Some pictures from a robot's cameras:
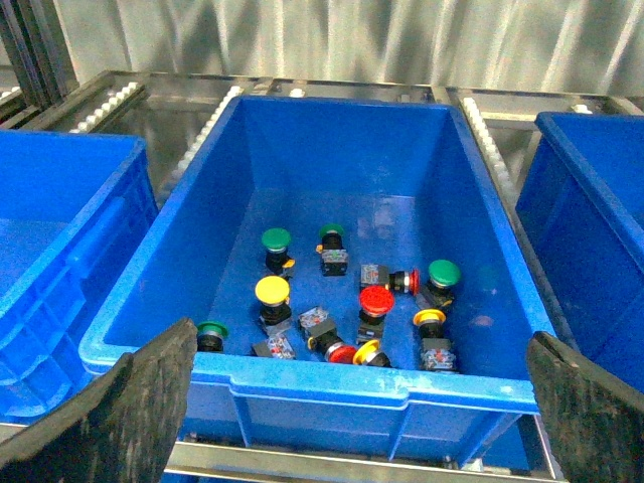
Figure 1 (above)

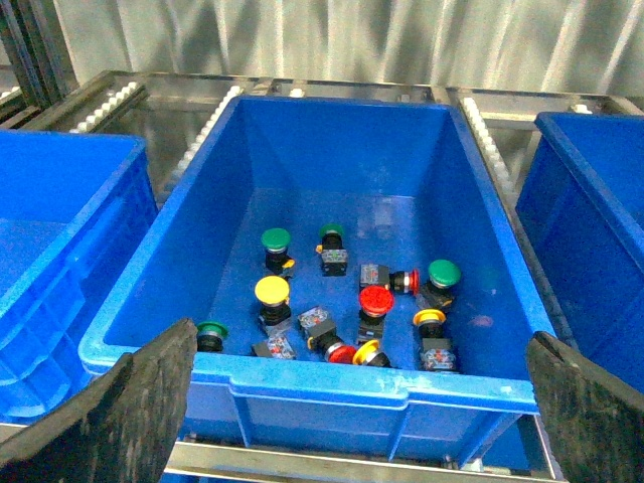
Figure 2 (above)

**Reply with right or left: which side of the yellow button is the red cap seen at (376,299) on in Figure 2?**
Right

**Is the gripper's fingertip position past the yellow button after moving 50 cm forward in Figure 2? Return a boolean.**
True

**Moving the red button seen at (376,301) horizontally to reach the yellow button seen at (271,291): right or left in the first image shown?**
Left

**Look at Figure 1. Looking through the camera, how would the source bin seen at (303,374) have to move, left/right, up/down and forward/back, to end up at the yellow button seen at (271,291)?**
4.6 cm to the left; 3.7 cm up; 18.7 cm forward

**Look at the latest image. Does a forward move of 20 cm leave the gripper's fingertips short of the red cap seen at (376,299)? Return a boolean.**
True

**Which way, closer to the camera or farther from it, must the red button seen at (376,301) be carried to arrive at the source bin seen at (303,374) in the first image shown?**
Closer

